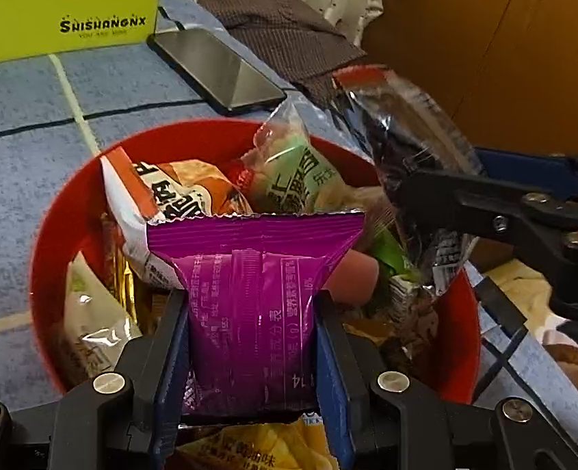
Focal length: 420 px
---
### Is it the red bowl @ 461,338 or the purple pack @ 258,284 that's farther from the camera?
the red bowl

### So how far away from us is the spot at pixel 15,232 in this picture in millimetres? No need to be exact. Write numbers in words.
two hundred eight millimetres

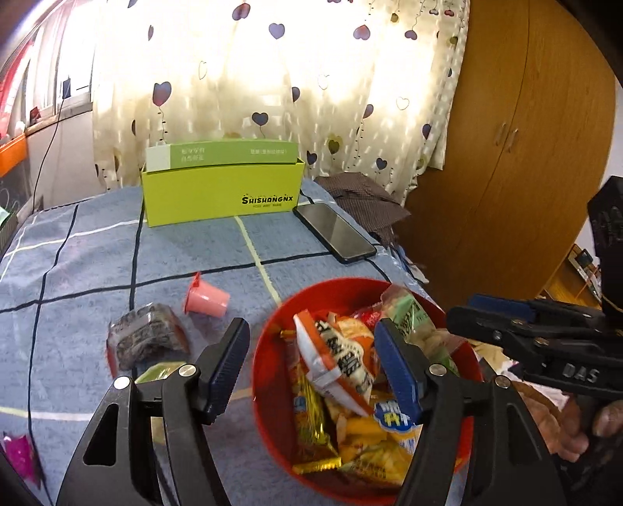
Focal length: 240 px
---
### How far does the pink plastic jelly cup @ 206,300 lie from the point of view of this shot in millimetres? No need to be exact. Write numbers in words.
two hundred nineteen millimetres

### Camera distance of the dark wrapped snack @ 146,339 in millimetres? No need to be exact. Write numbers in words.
one hundred seventy-two millimetres

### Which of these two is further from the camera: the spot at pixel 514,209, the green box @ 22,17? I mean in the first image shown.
the green box @ 22,17

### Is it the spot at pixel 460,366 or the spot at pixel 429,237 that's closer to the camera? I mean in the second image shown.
the spot at pixel 460,366

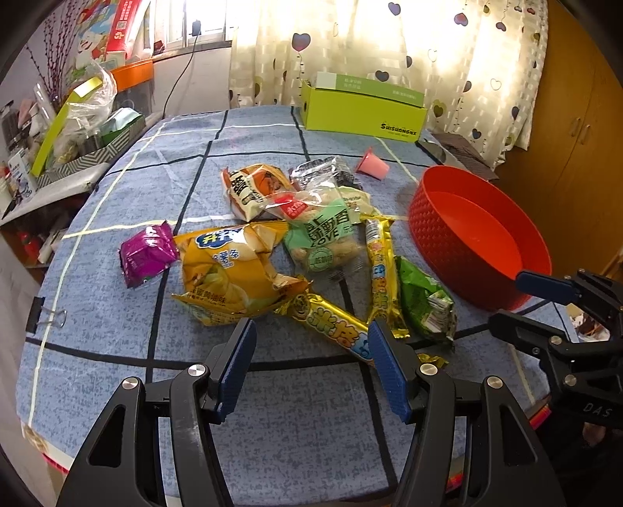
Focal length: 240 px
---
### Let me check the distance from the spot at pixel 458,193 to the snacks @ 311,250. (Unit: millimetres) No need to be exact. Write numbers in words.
two hundred eighty-seven millimetres

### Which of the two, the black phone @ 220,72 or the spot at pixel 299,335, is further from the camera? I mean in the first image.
the black phone @ 220,72

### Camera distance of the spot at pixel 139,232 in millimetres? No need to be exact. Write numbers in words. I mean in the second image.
three hundred six millimetres

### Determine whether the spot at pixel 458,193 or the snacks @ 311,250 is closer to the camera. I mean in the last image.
the snacks @ 311,250

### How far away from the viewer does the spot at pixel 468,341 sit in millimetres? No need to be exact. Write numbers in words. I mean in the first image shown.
one hundred ninety-five millimetres

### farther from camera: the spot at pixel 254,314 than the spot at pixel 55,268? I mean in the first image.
no

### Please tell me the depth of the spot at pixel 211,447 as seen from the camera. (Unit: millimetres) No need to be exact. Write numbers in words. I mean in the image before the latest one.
one hundred thirty-six millimetres

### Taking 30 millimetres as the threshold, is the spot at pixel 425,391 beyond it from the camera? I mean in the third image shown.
yes

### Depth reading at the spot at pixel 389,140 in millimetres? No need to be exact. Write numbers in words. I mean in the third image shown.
four hundred sixty-two millimetres

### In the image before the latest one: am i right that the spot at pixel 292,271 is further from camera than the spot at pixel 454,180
no

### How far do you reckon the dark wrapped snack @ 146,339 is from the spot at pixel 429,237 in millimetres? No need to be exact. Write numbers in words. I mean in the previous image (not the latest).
one thousand forty-eight millimetres

